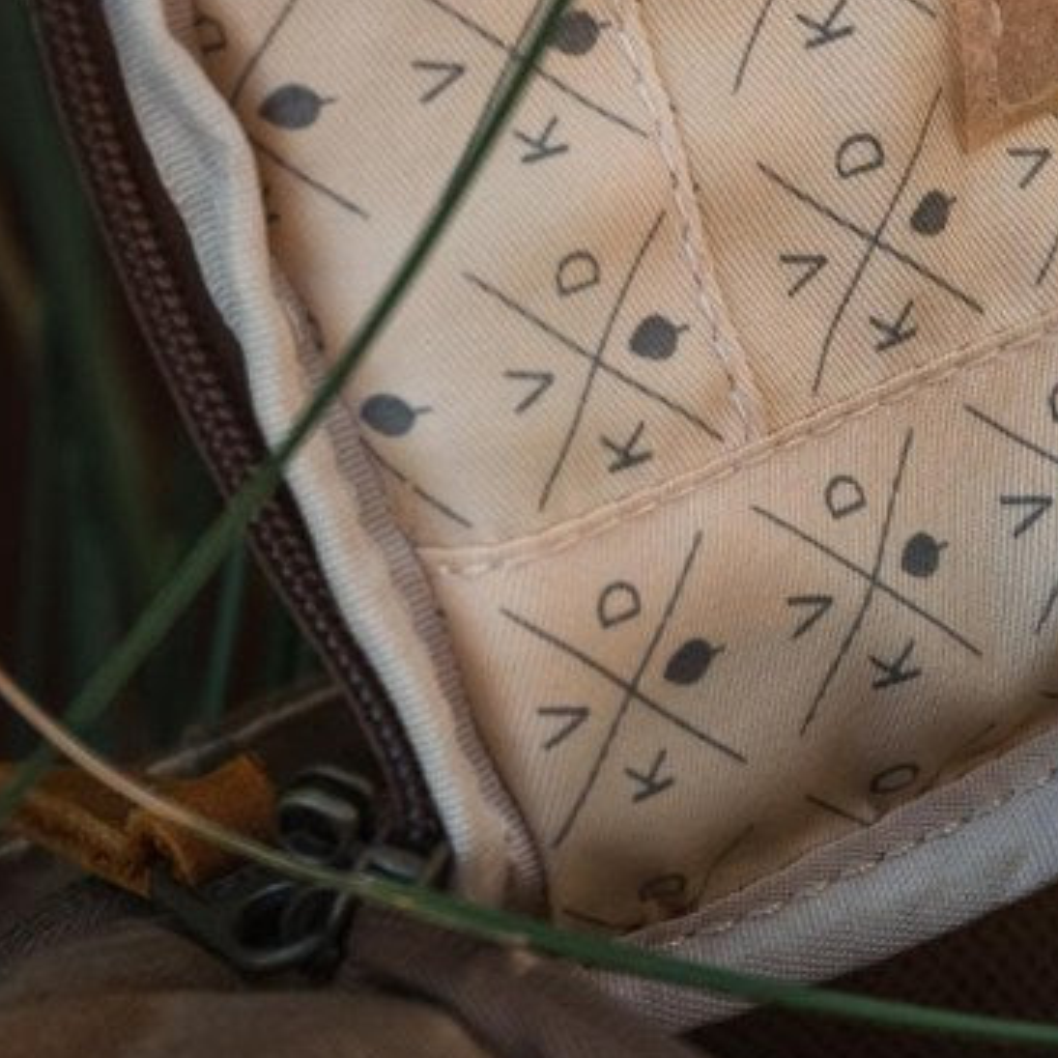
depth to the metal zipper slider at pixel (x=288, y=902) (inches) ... 19.6
